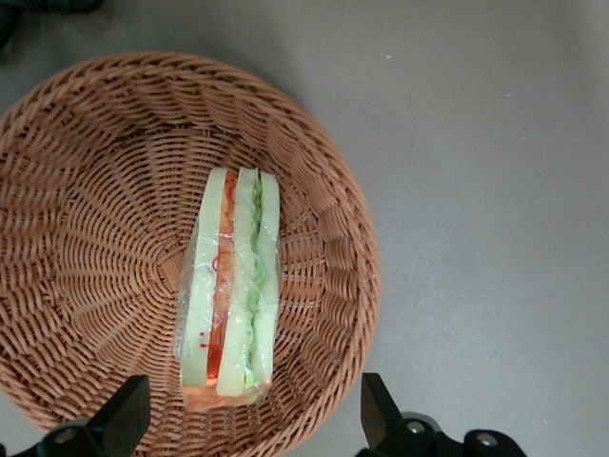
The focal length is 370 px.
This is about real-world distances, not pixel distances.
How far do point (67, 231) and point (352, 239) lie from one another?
0.726ft

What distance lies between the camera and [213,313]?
190 mm

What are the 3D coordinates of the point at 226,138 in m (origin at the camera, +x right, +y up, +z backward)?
(-0.059, 0.069, -0.271)

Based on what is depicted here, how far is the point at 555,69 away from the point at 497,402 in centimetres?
25.7

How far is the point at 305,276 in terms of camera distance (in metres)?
0.277

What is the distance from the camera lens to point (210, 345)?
18.5cm

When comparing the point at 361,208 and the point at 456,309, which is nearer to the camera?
the point at 361,208

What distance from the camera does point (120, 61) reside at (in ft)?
0.743

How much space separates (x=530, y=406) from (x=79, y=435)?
12.74 inches

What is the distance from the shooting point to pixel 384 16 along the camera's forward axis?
0.863 feet

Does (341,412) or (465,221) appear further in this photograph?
(341,412)

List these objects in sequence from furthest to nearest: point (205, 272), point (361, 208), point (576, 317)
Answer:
point (576, 317), point (361, 208), point (205, 272)

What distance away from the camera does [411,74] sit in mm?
267

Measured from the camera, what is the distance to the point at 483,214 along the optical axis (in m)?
0.278

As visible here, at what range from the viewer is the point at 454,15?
260 mm

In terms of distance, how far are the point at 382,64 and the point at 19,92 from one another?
0.919ft

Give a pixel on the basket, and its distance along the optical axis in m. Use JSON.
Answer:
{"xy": [87, 190], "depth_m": 0.279}

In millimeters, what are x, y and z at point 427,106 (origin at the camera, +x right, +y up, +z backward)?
(89, 93, -270)
